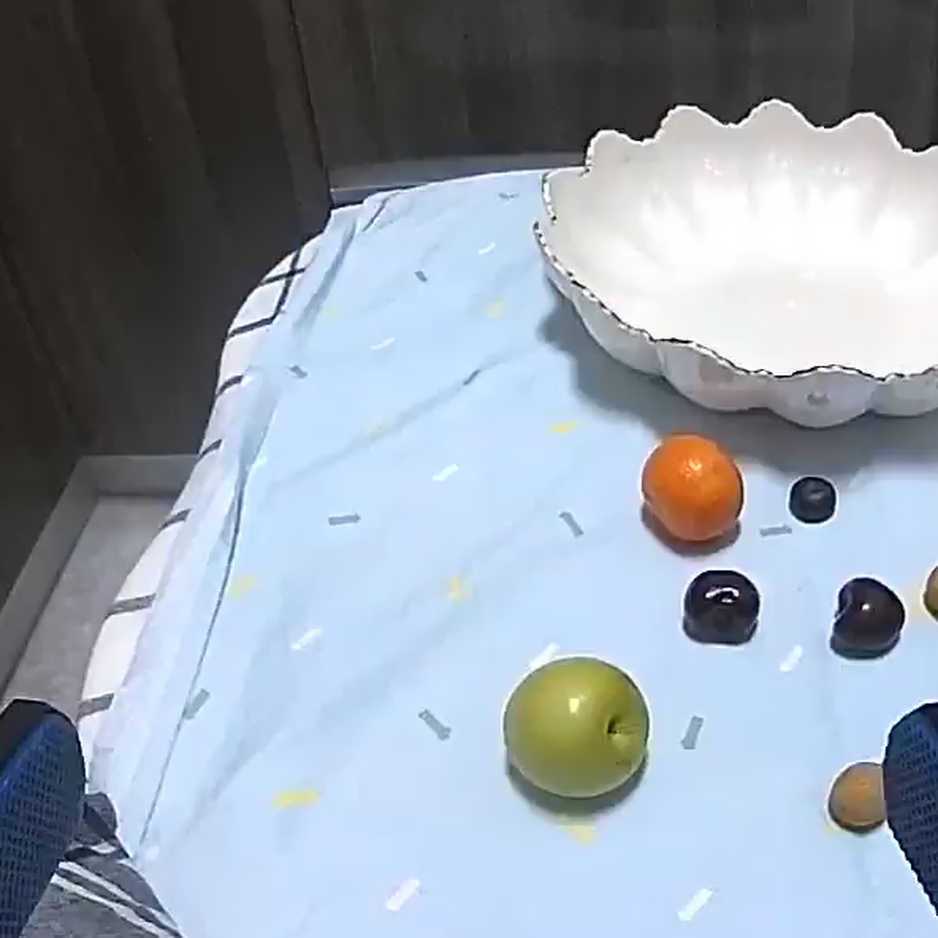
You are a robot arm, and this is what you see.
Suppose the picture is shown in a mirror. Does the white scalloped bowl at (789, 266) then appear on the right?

no

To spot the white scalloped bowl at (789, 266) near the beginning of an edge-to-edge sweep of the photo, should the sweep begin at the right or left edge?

right

